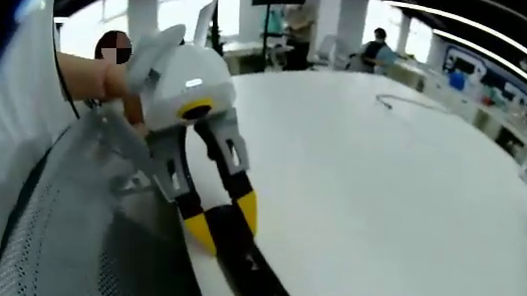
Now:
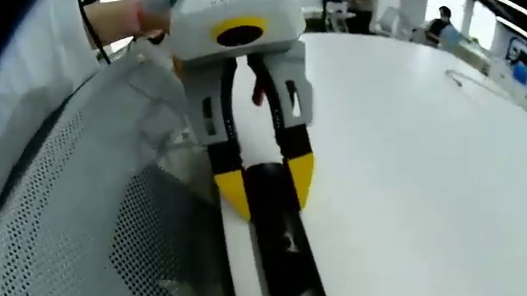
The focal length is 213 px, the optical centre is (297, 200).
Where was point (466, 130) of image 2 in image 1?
[396, 150]
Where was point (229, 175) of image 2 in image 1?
[194, 218]
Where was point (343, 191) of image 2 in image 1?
[287, 222]
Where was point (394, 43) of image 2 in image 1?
[331, 75]
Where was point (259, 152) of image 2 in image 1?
[212, 197]
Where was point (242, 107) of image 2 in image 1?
[193, 156]
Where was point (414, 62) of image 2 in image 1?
[350, 92]
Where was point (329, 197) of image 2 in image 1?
[276, 228]
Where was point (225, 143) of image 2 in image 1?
[188, 194]
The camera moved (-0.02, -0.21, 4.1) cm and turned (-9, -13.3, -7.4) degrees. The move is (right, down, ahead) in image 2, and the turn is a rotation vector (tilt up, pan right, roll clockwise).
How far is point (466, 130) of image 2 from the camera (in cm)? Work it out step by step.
In image 1: (396, 150)
Lens distortion: too large to triangulate
Depth by eye: about 26.6 cm
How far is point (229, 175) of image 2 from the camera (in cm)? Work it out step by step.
In image 1: (194, 218)
Lens distortion: too large to triangulate
Depth by eye: about 14.4 cm
